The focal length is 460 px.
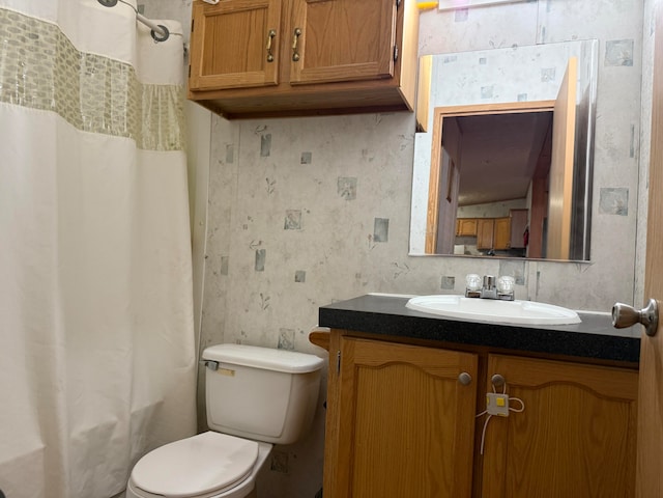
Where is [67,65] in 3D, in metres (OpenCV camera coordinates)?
(-0.89, -0.61, 1.54)

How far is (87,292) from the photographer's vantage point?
164cm

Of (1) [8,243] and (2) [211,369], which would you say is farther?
(2) [211,369]

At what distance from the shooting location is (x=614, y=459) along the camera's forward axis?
1.03 m

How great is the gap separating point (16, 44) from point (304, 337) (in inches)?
54.7

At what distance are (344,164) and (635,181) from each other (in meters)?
1.01

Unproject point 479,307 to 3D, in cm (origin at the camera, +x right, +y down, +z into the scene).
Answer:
(47, 19, 145)

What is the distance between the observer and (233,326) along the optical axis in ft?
6.61

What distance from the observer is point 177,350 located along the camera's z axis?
1.91m

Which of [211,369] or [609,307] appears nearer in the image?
[609,307]

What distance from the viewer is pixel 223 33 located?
1.69 m

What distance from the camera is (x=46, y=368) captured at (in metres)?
1.44

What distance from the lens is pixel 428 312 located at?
1.25 metres

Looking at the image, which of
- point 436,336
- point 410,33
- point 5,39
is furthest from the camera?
point 410,33

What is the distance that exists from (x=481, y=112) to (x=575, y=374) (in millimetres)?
1002

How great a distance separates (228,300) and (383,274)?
72 centimetres

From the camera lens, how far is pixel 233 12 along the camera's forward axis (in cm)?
167

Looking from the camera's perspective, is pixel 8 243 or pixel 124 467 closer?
pixel 8 243

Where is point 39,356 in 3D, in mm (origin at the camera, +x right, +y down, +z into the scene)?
(-912, 335, 1431)

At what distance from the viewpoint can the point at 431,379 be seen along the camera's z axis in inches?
46.2

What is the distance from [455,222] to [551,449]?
84cm

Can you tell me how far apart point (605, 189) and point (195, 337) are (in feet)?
5.73

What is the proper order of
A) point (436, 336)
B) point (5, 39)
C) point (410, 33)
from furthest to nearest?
1. point (410, 33)
2. point (5, 39)
3. point (436, 336)
